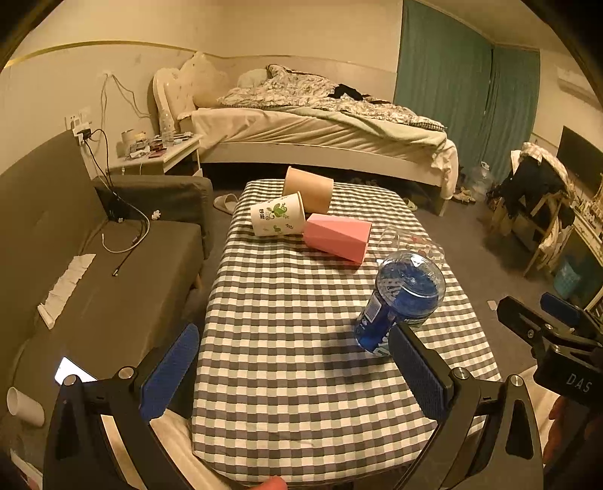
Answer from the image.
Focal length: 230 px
* **lens-to-brown paper cup distance:** 39.1 centimetres
* **nightstand (x, y):** (178, 152)
* **checkered table (x, y):** (294, 339)
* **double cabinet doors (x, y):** not in the image
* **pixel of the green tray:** no green tray in view
* **blue cup position in the image:** (400, 298)
